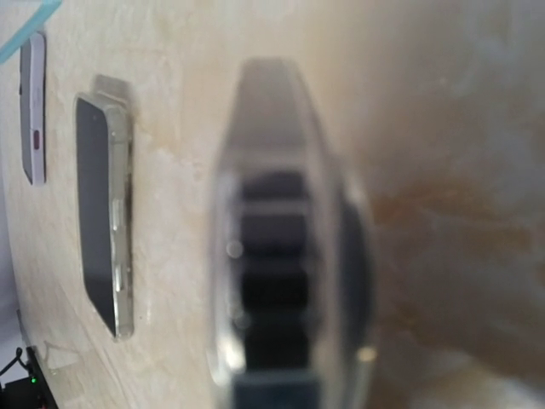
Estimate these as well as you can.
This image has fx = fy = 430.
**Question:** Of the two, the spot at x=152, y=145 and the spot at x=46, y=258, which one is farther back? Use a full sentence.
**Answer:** Looking at the spot at x=152, y=145 and the spot at x=46, y=258, the one further back is the spot at x=46, y=258.

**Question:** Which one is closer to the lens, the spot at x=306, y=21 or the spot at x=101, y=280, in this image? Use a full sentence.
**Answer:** Between the spot at x=306, y=21 and the spot at x=101, y=280, the one closer to the camera is the spot at x=306, y=21.

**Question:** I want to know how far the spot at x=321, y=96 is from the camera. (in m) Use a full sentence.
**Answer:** The picture puts the spot at x=321, y=96 at a depth of 0.119 m.

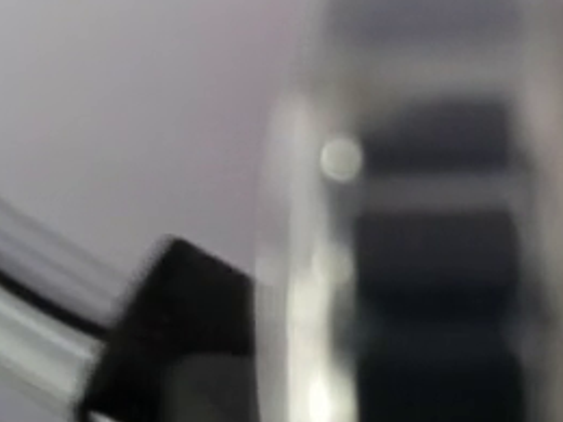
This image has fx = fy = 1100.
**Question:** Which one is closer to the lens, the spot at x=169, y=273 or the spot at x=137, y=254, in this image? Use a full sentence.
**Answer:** Between the spot at x=169, y=273 and the spot at x=137, y=254, the one closer to the camera is the spot at x=169, y=273.

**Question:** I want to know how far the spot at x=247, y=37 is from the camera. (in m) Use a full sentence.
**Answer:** The picture puts the spot at x=247, y=37 at a depth of 0.748 m.

